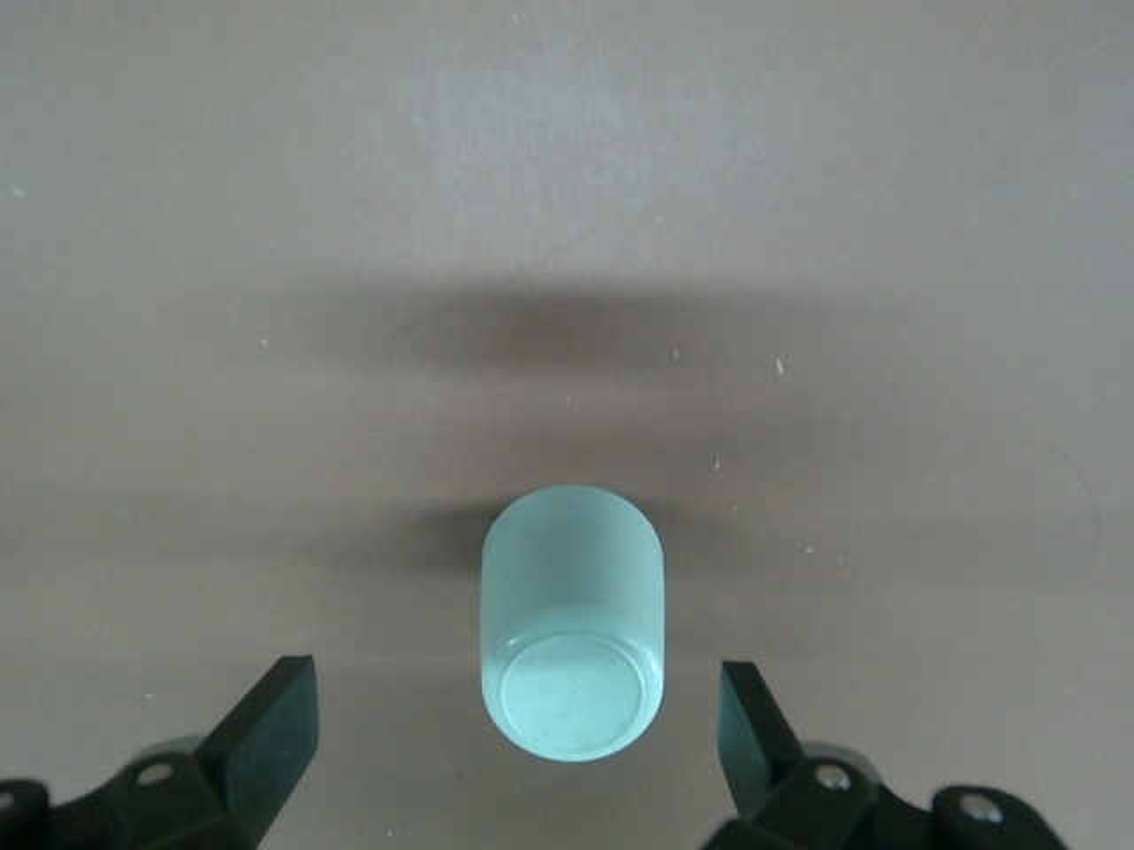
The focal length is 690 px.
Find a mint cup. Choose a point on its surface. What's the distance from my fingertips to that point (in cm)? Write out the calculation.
Where the fingertips would meet: at (526, 677), depth: about 16.4 cm
Mint cup: at (573, 579), depth: about 21.8 cm
Forward = object depth - fingertip depth = 21.8 - 16.4 = 5.4 cm
Right of the fingertips: about 1.1 cm
Down from the fingertips: about -1.1 cm
Distance = sqrt(forward^2 + right^2 + down^2) = sqrt(5.4^2 + 1.1^2 + (-1.1)^2) = 5.6 cm
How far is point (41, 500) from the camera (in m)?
0.277
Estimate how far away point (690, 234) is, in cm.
24.7
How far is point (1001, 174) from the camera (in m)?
0.241
